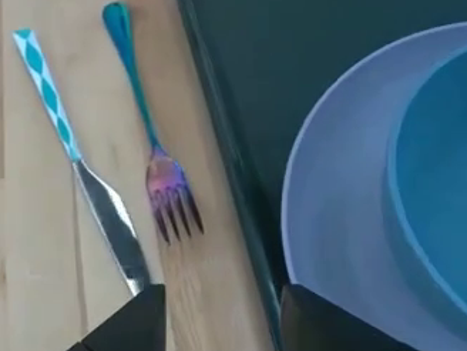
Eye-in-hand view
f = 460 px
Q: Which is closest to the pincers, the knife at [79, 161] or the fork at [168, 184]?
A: The fork
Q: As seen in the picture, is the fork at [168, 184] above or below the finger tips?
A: Above
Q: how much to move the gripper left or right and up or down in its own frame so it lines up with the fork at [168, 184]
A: Left by 1.7 cm, down by 2.1 cm
